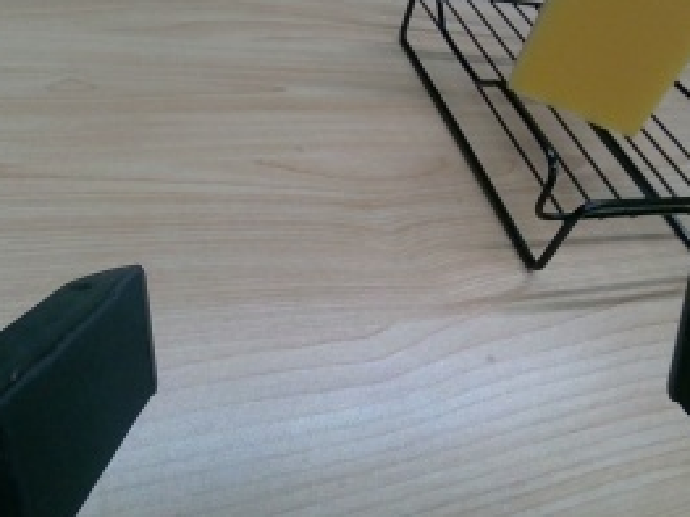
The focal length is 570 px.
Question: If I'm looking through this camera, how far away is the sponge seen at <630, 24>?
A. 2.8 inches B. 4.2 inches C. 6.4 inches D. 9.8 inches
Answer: D

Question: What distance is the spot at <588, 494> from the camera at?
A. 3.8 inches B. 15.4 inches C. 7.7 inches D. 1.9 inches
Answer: C

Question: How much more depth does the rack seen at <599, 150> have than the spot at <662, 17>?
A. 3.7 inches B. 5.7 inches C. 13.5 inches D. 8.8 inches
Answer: A

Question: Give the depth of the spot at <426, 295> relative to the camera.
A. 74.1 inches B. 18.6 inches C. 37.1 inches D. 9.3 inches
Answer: D

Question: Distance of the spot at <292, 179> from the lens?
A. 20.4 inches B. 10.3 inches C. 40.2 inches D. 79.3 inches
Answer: B

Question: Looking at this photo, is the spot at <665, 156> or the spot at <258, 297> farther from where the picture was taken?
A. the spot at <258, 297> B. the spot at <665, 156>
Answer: B

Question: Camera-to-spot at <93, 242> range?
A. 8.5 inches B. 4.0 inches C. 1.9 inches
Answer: A

